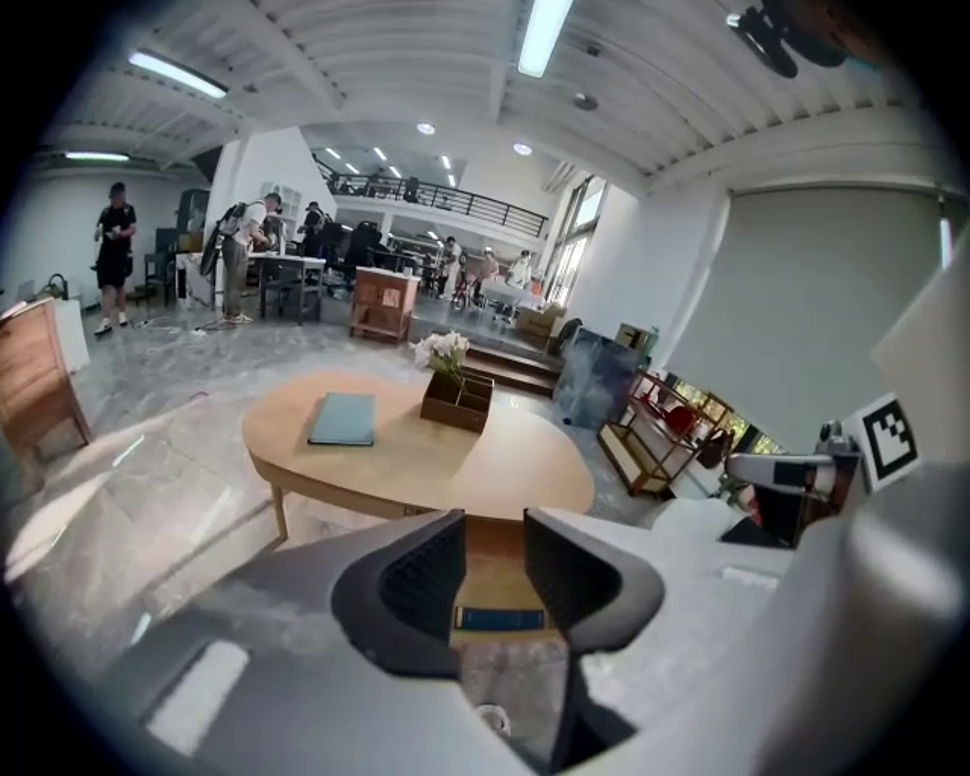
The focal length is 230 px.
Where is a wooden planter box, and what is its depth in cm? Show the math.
Position in the image: (466, 411)
Edge pixels: (427, 390), (488, 406)
Size in the image = sqrt((488 - 427)**2 + (406 - 390)**2) = 63 px
Real size ~ 19.0 cm
Distance = focal length * real size / size in the image = 230 * 19.0 / 63 = 69.4 cm
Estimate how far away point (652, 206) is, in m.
1.73
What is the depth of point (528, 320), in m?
3.57
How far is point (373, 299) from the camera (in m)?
2.10
